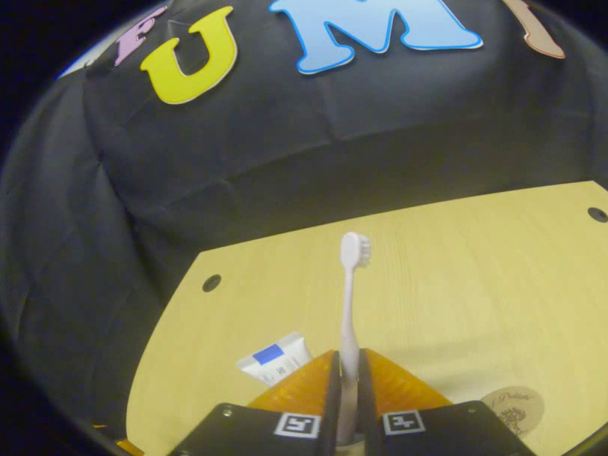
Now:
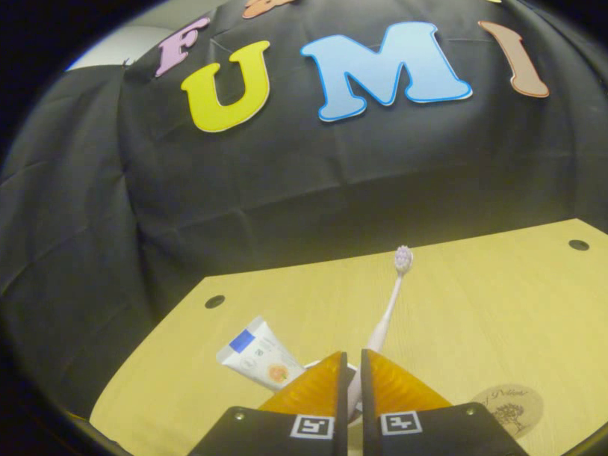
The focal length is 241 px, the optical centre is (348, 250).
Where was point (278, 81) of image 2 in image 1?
[247, 41]
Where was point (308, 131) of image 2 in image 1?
[287, 86]
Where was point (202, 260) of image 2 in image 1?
[194, 234]
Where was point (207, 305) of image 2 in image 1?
[204, 287]
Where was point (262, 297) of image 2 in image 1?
[260, 274]
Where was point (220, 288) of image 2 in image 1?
[216, 266]
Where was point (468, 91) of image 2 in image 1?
[478, 41]
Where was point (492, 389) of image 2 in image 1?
[499, 392]
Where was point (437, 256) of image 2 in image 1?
[444, 220]
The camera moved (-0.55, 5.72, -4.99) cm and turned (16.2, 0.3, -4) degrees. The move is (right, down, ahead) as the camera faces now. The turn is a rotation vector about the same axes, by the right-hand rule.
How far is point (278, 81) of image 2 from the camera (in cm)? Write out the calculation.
In image 1: (247, 41)
Lens distortion: too large to triangulate
Depth by eye: about 44.3 cm
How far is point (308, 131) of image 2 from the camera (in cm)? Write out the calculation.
In image 1: (287, 86)
Lens distortion: too large to triangulate
Depth by eye: about 49.4 cm
